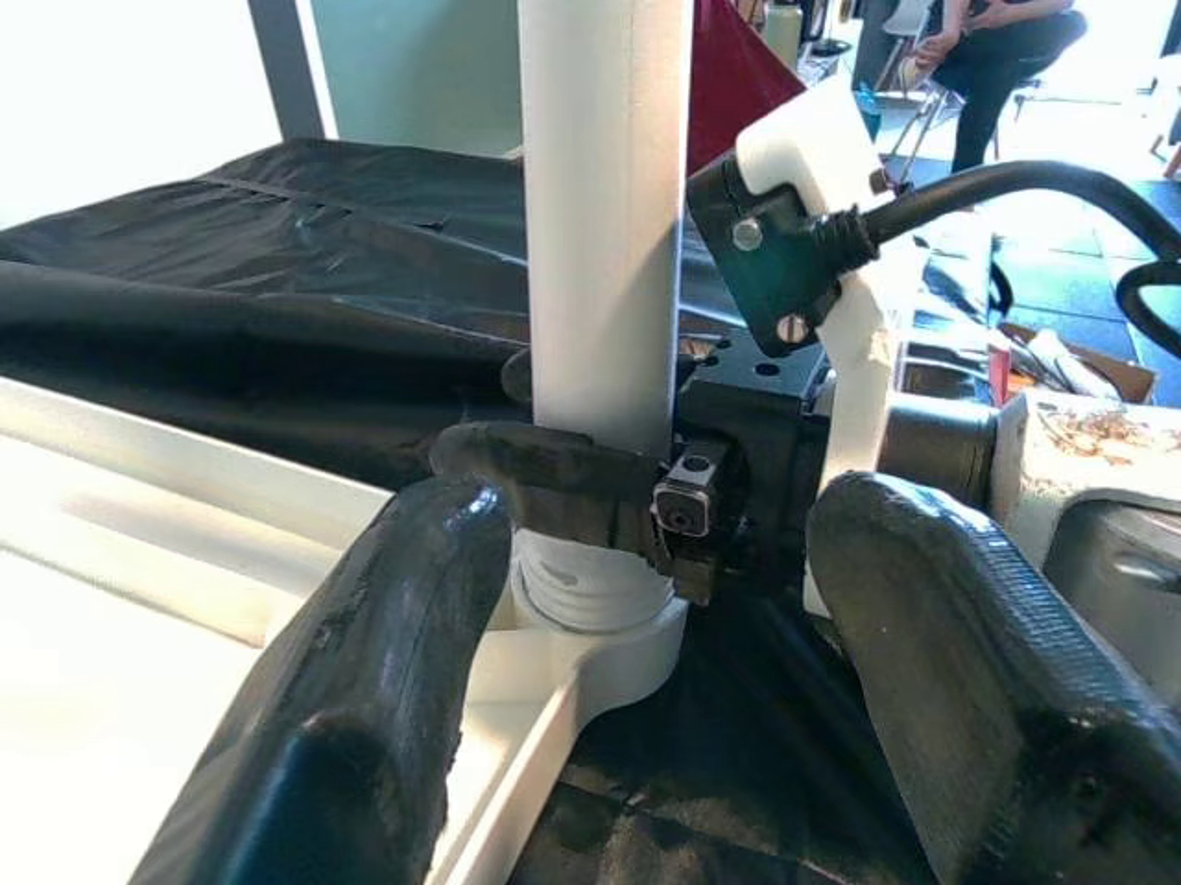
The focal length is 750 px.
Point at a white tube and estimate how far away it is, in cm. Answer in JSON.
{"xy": [604, 63], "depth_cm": 14.2}
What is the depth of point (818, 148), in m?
0.144
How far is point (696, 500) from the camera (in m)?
0.161
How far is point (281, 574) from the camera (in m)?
0.263
